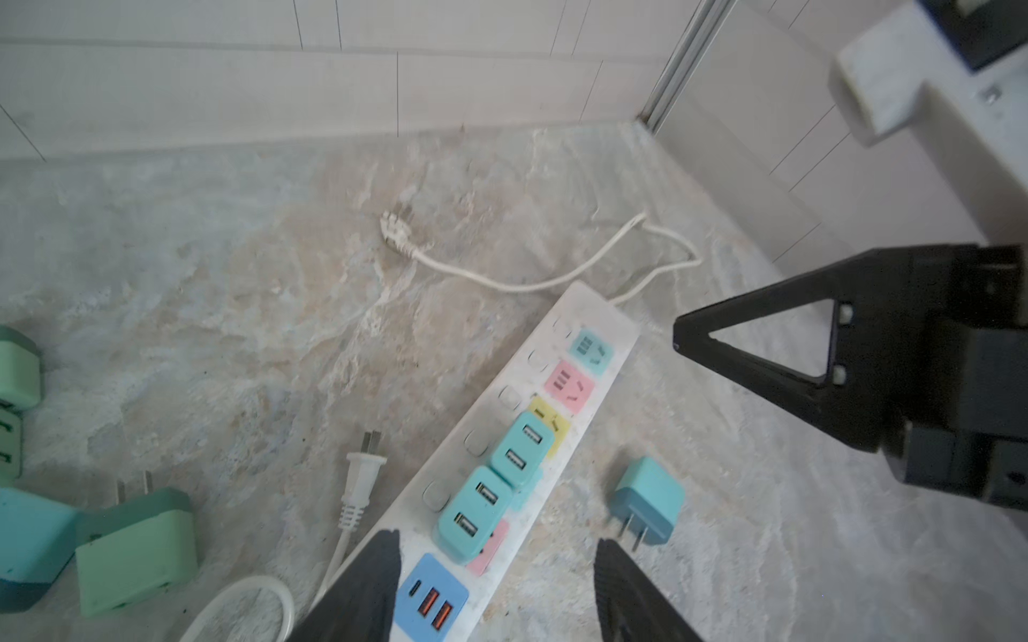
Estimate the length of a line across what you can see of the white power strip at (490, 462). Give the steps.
Actual size ≈ 7.6 cm
Opposite edges: (452, 431), (542, 505)
Size in pixels = √((542 - 452)² + (505 - 431)²) = 117 px
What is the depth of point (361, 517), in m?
0.22
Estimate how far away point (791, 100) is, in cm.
48.7
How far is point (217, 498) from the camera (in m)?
0.22
